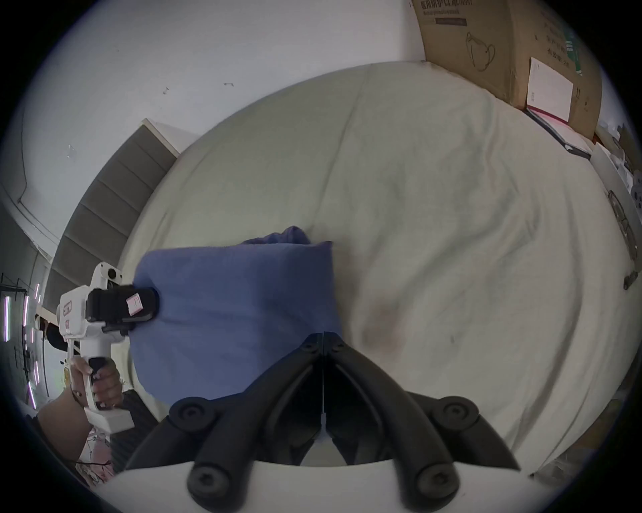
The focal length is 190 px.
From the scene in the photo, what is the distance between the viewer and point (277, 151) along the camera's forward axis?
296mm

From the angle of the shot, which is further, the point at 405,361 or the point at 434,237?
the point at 434,237

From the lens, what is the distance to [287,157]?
0.889ft

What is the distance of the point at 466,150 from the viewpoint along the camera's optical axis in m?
0.168

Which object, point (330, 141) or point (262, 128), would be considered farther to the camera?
point (262, 128)

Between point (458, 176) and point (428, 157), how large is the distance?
4.4cm

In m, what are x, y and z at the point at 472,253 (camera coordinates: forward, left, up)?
(0.126, -0.127, 0.003)

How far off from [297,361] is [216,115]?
120.4 cm

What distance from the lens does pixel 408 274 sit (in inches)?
5.52

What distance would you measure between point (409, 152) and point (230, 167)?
33.8cm

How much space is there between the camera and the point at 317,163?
237 millimetres

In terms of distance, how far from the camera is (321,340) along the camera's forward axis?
98 millimetres

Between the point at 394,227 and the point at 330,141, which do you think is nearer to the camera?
the point at 394,227

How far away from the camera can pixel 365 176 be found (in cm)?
19.7

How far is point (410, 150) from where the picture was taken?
0.195 metres

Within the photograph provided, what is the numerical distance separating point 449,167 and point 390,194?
0.084 m

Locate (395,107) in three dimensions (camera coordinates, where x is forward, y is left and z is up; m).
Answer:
(0.256, -0.135, 0.270)

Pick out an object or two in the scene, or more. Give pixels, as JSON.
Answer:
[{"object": "shirt", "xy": [236, 313]}, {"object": "grey padded headboard", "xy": [114, 208]}]
